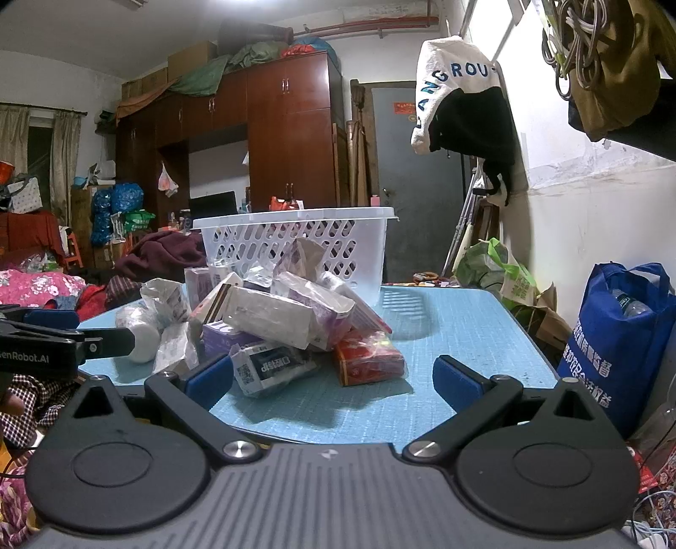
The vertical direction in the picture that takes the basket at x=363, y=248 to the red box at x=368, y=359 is down.
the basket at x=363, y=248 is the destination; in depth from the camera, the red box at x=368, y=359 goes farther
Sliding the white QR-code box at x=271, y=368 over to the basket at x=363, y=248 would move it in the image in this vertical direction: up.
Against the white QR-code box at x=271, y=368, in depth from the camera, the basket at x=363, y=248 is farther.
